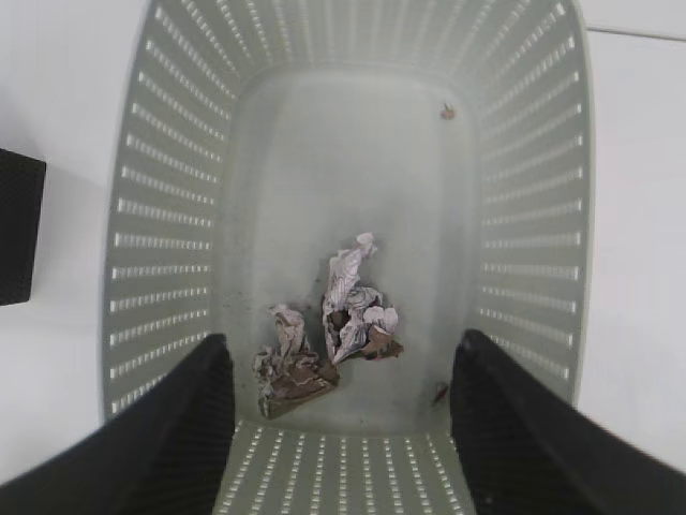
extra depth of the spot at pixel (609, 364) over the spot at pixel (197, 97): 3.9 centimeters
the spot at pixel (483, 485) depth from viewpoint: 9.9 centimeters
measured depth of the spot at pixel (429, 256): 26.3 centimeters
